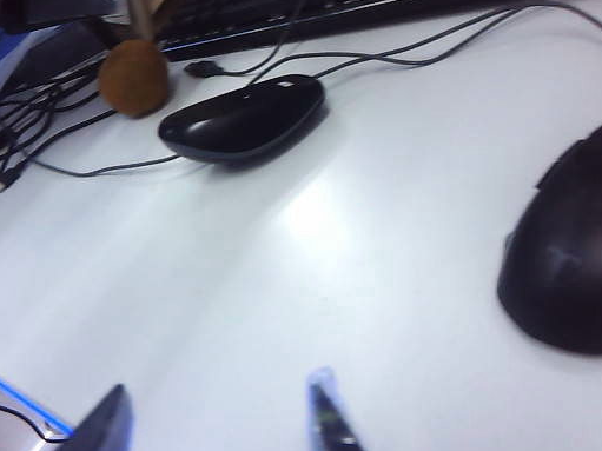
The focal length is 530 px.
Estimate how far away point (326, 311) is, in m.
0.248
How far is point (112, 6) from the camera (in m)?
0.395
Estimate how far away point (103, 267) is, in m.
0.336
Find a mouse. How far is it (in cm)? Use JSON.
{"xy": [569, 274], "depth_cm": 18.8}
